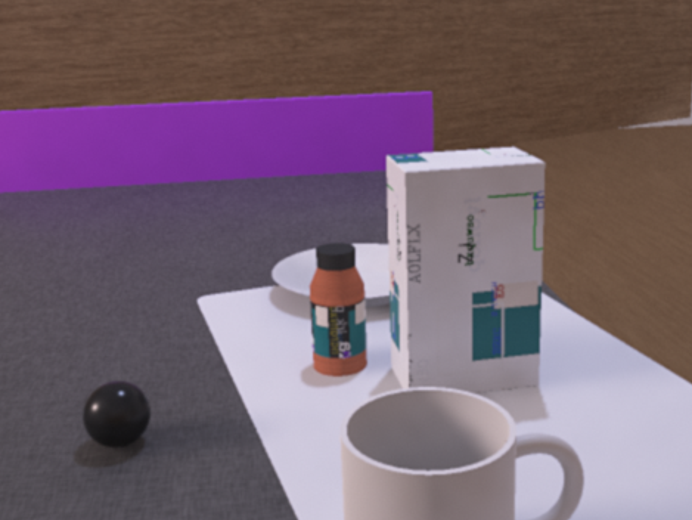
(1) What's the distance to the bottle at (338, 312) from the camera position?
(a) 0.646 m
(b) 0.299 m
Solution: a
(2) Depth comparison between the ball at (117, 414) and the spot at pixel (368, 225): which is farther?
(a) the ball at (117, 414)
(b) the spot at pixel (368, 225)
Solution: b
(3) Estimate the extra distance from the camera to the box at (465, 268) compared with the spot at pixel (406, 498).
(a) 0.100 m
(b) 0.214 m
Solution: b
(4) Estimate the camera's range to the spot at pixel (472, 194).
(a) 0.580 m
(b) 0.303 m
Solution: a
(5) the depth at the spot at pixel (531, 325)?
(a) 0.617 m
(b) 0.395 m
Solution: a
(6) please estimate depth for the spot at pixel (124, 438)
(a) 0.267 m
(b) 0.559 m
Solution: b
